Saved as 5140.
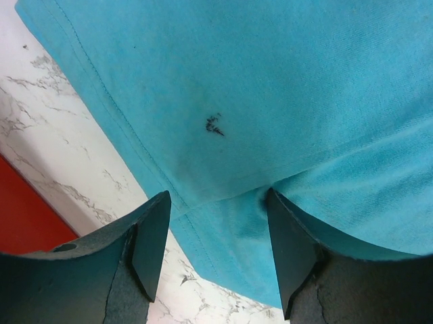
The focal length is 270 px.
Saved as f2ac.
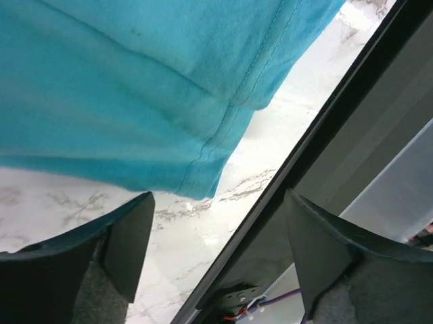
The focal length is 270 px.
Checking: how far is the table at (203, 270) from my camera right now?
27.6 centimeters.
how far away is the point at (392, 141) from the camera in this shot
That's 24.8 centimeters.
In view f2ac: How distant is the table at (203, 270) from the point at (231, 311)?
About 15.0 centimeters apart.
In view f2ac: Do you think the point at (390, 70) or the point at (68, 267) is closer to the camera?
The point at (68, 267) is nearer.
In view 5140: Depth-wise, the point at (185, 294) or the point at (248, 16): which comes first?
The point at (248, 16) is closer to the camera.
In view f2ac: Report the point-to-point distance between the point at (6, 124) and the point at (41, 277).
My estimate is 6.9 centimeters.
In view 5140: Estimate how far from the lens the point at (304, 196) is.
Approximately 14.5 centimeters.
